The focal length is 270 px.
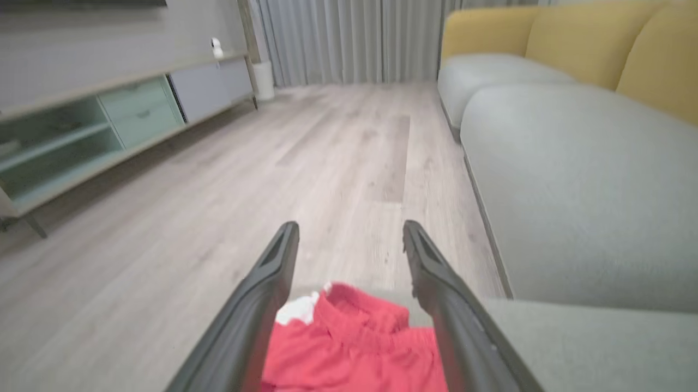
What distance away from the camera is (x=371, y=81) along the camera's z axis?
3250 mm

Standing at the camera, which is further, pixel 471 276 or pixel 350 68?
pixel 350 68

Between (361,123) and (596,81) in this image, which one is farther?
(361,123)

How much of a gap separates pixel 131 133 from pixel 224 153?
48.8 centimetres

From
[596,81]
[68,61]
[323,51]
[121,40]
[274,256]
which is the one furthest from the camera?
[323,51]

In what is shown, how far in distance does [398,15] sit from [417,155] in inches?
88.98

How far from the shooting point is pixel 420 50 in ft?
9.681

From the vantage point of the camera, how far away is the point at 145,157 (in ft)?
5.870

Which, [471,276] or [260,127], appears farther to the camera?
[260,127]

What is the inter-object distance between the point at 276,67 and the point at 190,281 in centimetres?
326.6

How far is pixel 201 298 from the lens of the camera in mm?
779

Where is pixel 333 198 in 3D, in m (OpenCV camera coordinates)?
(-0.069, -0.039, 1.151)

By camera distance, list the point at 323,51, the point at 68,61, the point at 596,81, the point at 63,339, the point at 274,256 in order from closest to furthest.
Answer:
the point at 274,256 < the point at 63,339 < the point at 596,81 < the point at 68,61 < the point at 323,51

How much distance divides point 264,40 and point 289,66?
1.299ft

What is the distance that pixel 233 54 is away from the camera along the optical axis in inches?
85.77

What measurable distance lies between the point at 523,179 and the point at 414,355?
0.543m

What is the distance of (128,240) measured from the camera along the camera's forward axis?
103.3 centimetres

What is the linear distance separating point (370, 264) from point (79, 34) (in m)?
2.000

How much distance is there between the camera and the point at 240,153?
168.2 centimetres

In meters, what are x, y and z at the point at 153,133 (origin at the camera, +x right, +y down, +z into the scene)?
(-1.171, -0.446, 1.559)

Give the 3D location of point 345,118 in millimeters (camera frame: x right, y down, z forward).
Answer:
(-31, -713, 2113)

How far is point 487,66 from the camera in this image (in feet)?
5.022

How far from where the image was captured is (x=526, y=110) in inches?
32.22
